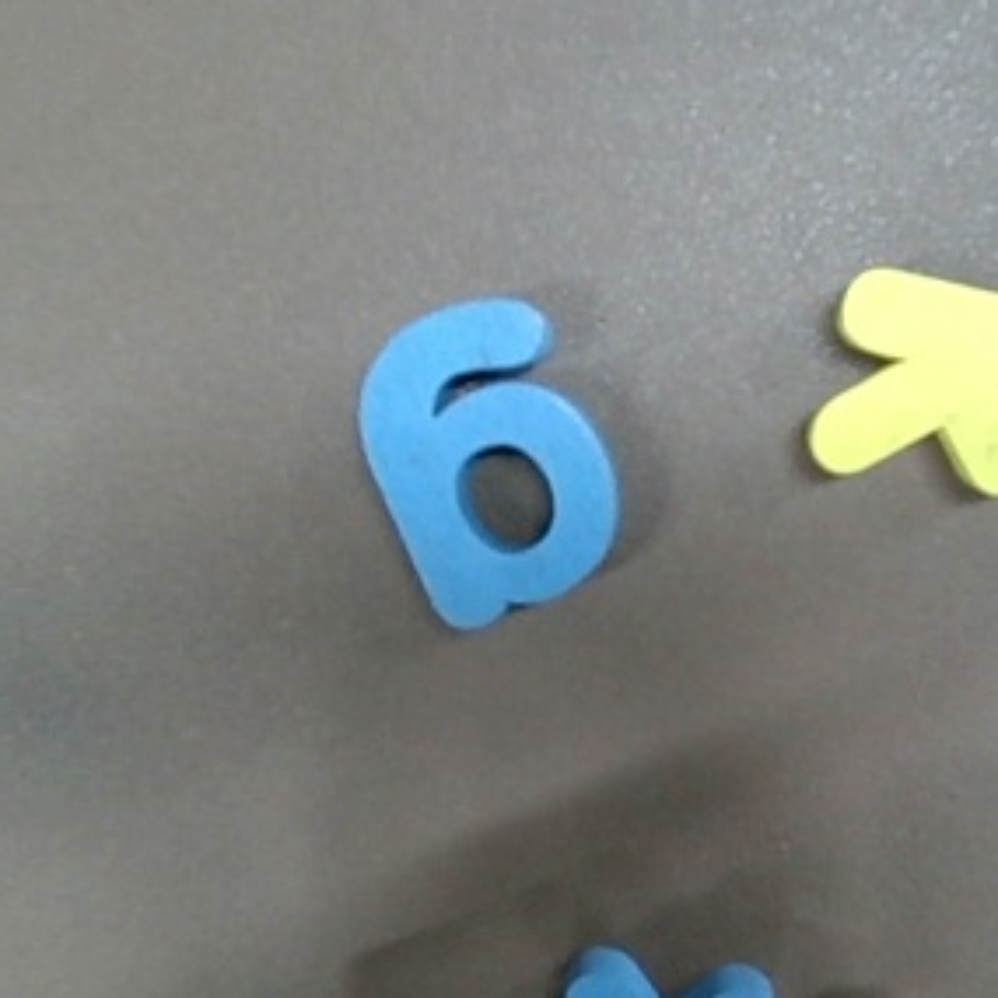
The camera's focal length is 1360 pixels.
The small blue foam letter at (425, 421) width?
About 2.3 centimeters across.
